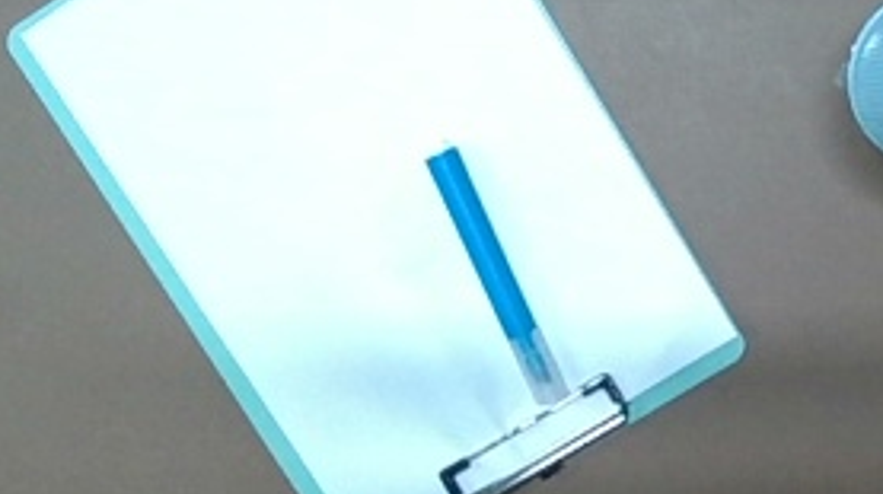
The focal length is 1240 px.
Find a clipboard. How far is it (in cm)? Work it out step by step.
Pixel: (259, 78)
Edges: (176, 305), (576, 61)
Span in pixels = √((576 - 176)² + (305 - 61)²) = 469 px
Real span ≈ 22.2 cm
Distance = focal length · real span / span in pixels = 1240 · 22.2 / 469 = 58.7 cm
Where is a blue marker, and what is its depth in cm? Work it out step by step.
Pixel: (543, 374)
Edges: (441, 154), (555, 404)
Span in pixels = √((555 - 441)² + (404 - 154)²) = 275 px
Real span ≈ 12.9 cm
Distance = focal length · real span / span in pixels = 1240 · 12.9 / 275 = 58.2 cm
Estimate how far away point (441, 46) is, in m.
0.57
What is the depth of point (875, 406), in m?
0.59
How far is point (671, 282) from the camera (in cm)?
58.1
